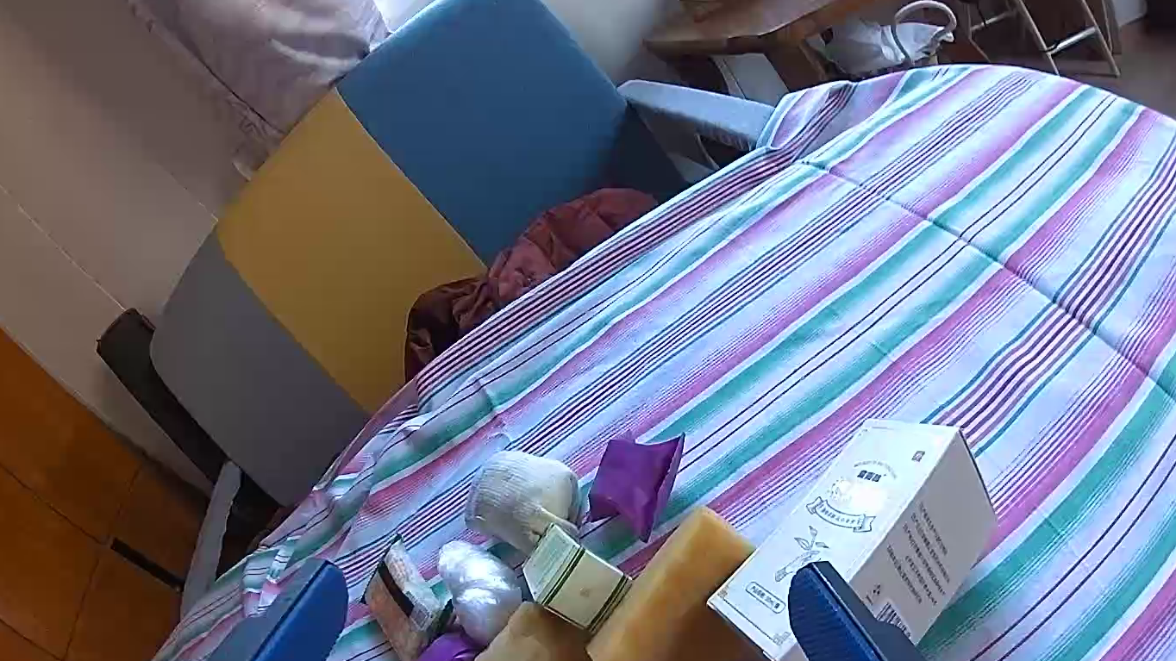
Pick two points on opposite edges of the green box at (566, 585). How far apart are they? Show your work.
Actual span ~ 3.1 cm
Opposite edges: (547, 610), (593, 552)
Span in the image = sqrt((593 - 547)**2 + (610 - 552)**2) = 74 px
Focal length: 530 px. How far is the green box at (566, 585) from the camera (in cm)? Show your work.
Distance = focal length * actual span / span in the image = 530 * 3.1 / 74 = 22.2 cm
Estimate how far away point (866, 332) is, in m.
0.26
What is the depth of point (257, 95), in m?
0.80
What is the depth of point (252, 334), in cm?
93.1
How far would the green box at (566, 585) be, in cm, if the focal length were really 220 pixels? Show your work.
Distance = focal length * actual span / span in the image = 220 * 3.1 / 74 = 9.2 cm
